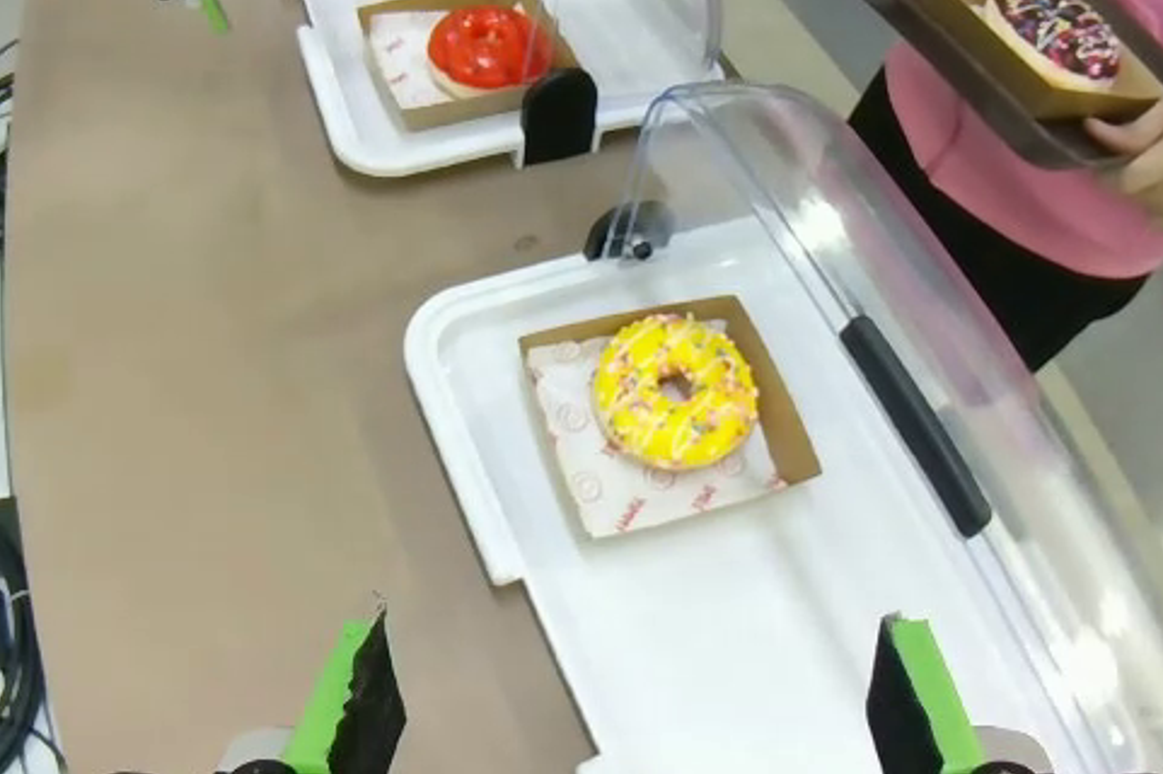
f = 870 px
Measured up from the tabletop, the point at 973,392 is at 187 millimetres.
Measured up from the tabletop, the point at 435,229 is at 0 millimetres.
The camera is 451 millimetres above the tabletop.
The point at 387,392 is 0 millimetres above the tabletop.
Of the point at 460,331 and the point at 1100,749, the point at 460,331 is lower.
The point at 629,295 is 18 millimetres above the tabletop.
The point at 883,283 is 187 millimetres above the tabletop.
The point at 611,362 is 34 millimetres above the tabletop.
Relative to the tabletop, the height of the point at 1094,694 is 185 millimetres.
